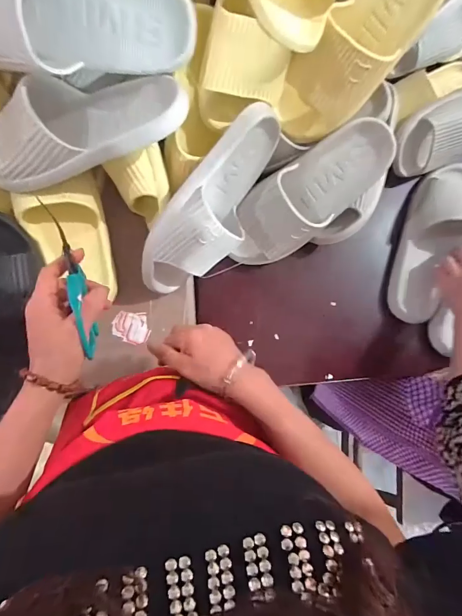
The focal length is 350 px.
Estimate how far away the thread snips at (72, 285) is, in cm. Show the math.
Edge pixels: (38, 196), (87, 359)
Real span parallel to the image plane ≈ 16.5 cm
Span in the image = √((87 − 38)² + (359 − 196)²) = 170 px
Distance = focal length × real span ÷ span in the image = 350 × 16.5 ÷ 170 = 34.0 cm
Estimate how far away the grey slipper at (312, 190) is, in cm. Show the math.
Edge pixels: (229, 257), (396, 144)
Real span parallel to the image plane ≈ 28.8 cm
Span in the image = √((396 − 229)² + (257 − 144)²) = 202 px
Distance = focal length × real span ÷ span in the image = 350 × 28.8 ÷ 202 = 49.9 cm
